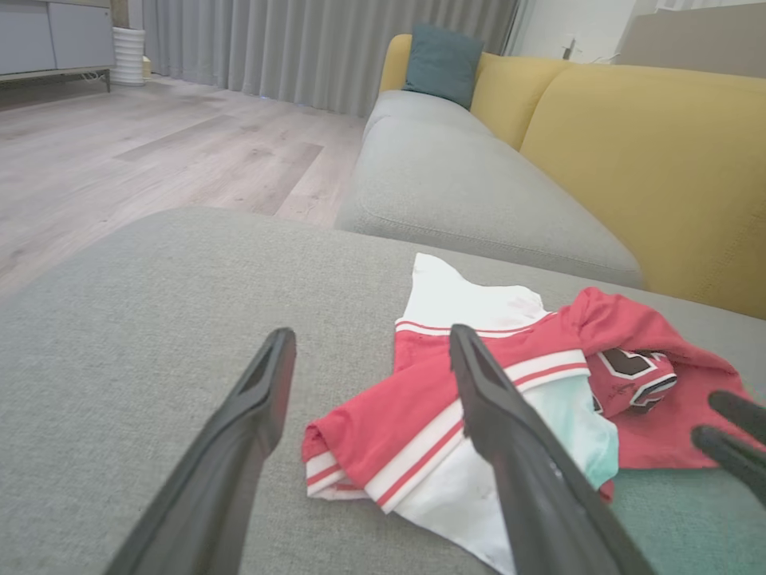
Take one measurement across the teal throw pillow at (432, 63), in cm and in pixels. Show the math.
Physical size ~ 42.6 cm
Opposite edges: (409, 58), (474, 73)
Size in pixels = sqrt((474 - 409)**2 + (73 - 58)**2) = 67 px
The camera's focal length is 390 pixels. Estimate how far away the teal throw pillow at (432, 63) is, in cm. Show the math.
Distance from the camera = focal length * physical size / size in pixels = 390 * 42.6 / 67 = 248.0 cm
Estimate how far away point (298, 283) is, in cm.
34.7
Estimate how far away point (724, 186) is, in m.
0.610
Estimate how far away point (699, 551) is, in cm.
20.4
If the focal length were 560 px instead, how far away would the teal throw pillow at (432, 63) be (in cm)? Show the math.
Distance from the camera = focal length * physical size / size in pixels = 560 * 42.6 / 67 = 356.1 cm
